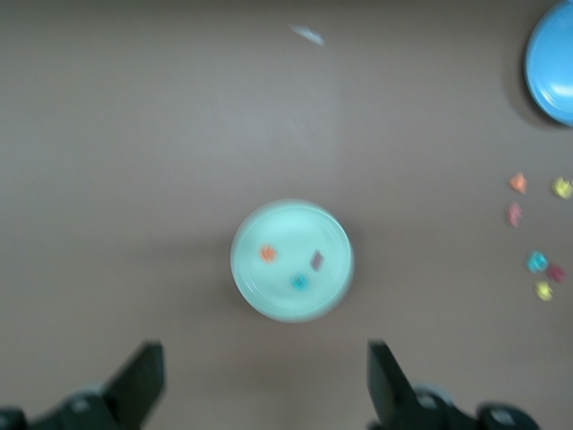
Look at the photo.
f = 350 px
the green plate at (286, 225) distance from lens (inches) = 22.9
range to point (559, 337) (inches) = 25.6
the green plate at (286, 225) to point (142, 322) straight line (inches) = 11.8
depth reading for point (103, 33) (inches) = 20.8
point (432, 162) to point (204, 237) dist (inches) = 15.9
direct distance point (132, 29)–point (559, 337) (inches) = 36.2
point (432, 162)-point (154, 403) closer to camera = point (154, 403)
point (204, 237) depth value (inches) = 22.9
